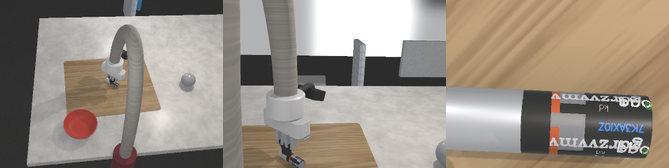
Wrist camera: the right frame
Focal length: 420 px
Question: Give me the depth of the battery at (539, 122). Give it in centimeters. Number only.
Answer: 12.9

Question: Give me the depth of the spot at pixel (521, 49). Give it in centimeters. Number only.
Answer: 14.3

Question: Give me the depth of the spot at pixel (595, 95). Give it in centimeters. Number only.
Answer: 13.6

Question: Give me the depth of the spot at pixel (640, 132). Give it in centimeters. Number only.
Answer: 12.9

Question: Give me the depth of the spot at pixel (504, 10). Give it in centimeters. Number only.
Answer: 13.9

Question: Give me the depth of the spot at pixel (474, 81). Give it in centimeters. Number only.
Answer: 14.6

